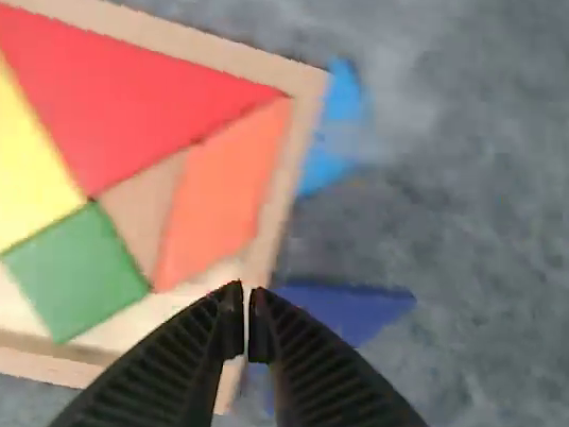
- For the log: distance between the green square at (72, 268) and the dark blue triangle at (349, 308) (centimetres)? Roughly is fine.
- 9 centimetres
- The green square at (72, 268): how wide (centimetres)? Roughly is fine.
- 4 centimetres
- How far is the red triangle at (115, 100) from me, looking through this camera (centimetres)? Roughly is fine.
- 15 centimetres
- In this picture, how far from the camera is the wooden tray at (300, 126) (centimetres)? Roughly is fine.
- 16 centimetres
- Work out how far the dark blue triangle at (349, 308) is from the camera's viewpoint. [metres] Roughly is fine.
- 0.17 metres
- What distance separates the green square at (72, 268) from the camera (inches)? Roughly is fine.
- 6 inches
